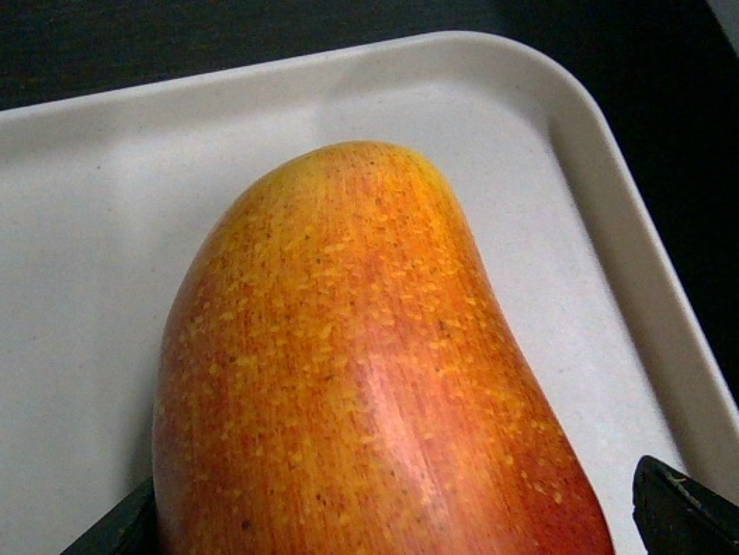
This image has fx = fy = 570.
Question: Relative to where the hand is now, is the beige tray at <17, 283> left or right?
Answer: For the beige tray at <17, 283>, it's left.

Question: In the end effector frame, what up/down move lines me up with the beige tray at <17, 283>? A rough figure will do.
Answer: About 19 millimetres up.

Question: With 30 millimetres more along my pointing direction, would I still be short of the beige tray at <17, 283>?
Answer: yep

